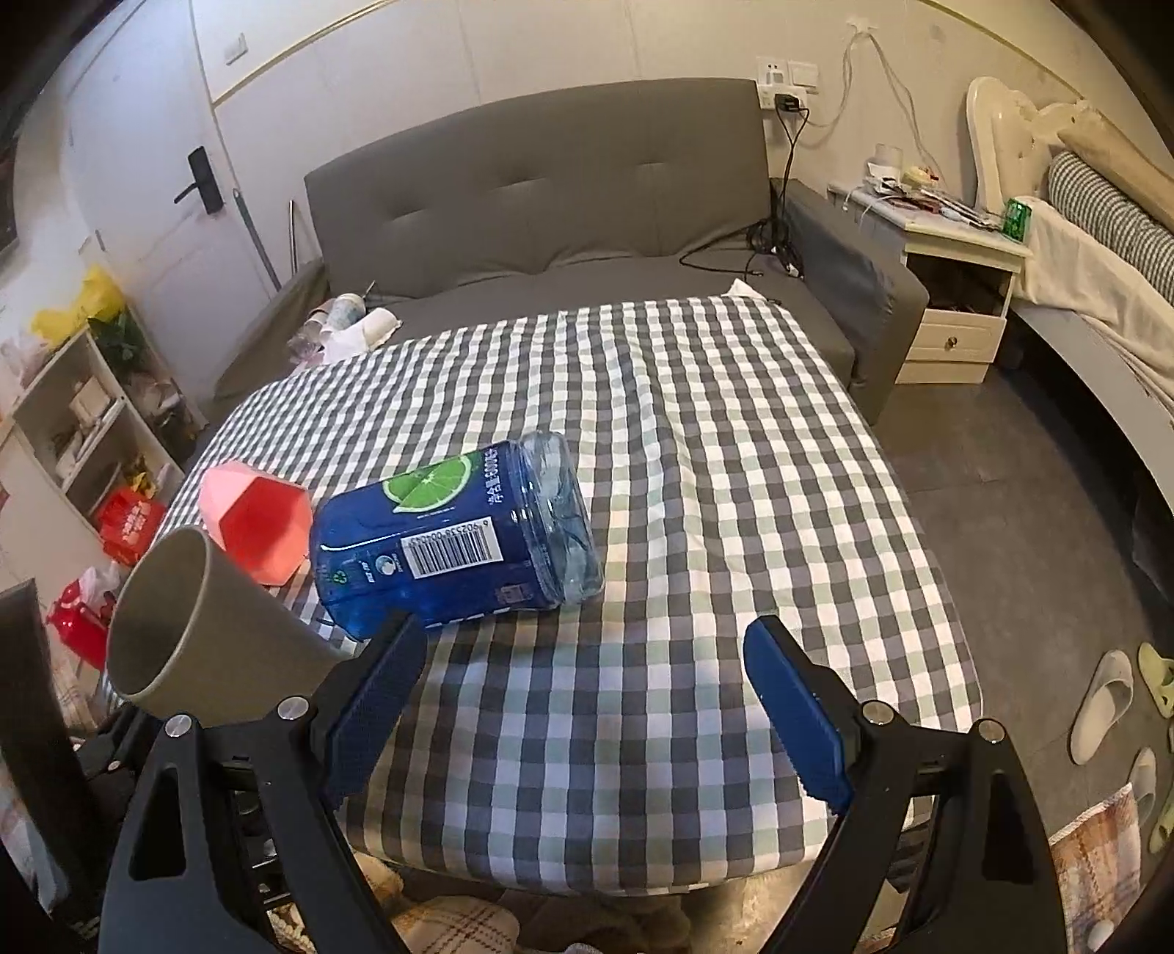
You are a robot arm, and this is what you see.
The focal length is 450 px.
The nightstand seen at (939, 253) and the blue labelled bottle seen at (483, 531) are 110.5 centimetres apart.
The blue labelled bottle seen at (483, 531) is roughly 5.9 centimetres across.
Judging by eye, the nightstand seen at (939, 253) is 66.2 centimetres from the camera.
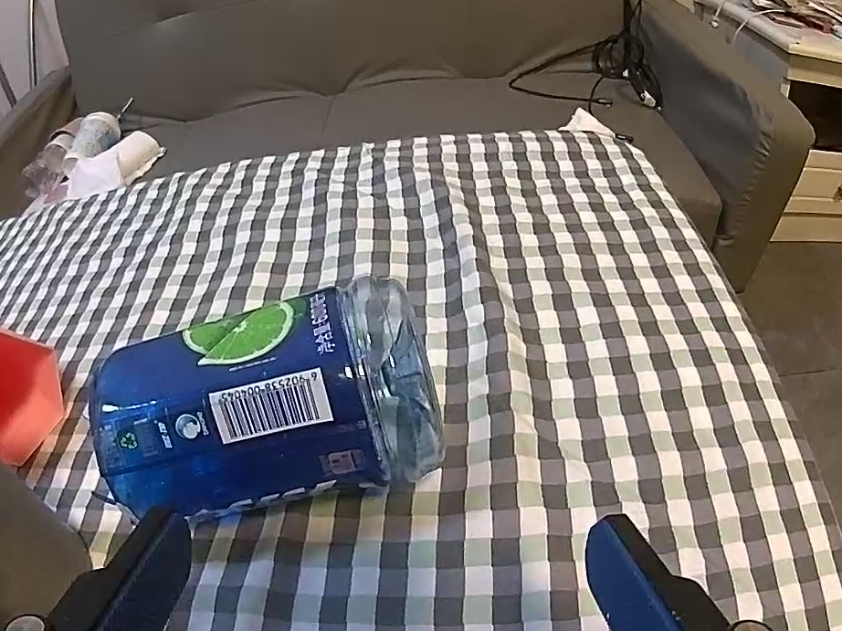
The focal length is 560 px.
Judging by eye, the blue labelled bottle seen at (311, 394) is 15.8 centimetres from the camera.
